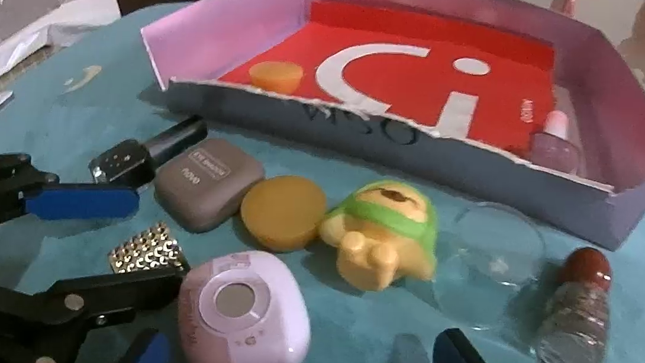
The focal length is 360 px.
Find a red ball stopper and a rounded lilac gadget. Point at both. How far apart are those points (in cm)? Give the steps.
Red ball stopper: pixel (589, 267), depth: about 11.1 cm
Rounded lilac gadget: pixel (244, 315), depth: about 11.4 cm
Difference in the image plane: about 13.5 cm
Depth difference = 11.4 - 11.1 = 0.3 cm
Straight-line distance = sqrt(difference in the image plane^2 + depth difference^2) = sqrt(13.5^2 + 0.3^2) = 13.5 cm
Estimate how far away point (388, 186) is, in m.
0.139
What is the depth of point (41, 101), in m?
0.323
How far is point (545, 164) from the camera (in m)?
0.156
